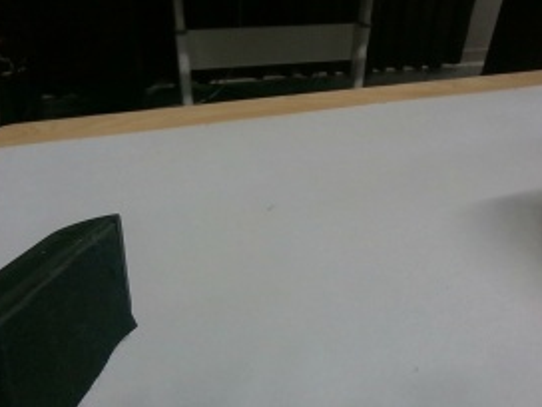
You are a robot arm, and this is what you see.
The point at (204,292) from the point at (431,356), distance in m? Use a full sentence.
Between the point at (204,292) and the point at (431,356), the distance is 0.125 m.
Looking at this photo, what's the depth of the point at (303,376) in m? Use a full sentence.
From the lens, the point at (303,376) is about 0.200 m away.
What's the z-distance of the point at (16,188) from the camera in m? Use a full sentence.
The estimated depth of the point at (16,188) from the camera is 0.329 m.
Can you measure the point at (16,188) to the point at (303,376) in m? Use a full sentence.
The estimated distance from the point at (303,376) to the point at (16,188) is 0.256 m.
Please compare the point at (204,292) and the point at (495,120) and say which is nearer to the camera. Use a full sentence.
Of the point at (204,292) and the point at (495,120), the camera is closer to the point at (204,292).
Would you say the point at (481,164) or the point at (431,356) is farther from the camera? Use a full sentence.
Measured from the camera, the farther of the point at (481,164) and the point at (431,356) is the point at (481,164).
